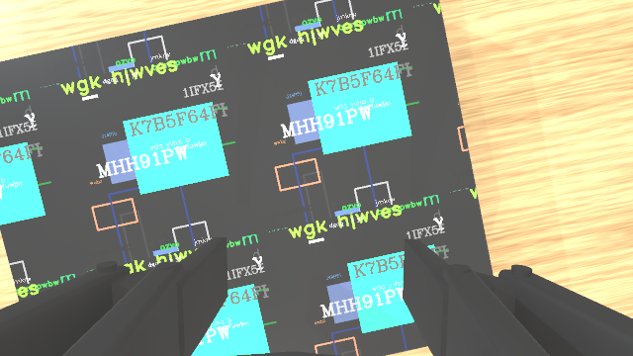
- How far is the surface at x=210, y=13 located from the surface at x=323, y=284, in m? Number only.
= 0.140
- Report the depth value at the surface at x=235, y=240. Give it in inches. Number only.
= 5.7
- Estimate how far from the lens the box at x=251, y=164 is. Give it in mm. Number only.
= 143
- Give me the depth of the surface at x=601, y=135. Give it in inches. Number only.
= 7.0
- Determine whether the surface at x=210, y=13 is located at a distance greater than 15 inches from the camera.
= Nope.
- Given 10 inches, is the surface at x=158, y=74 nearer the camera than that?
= Yep.
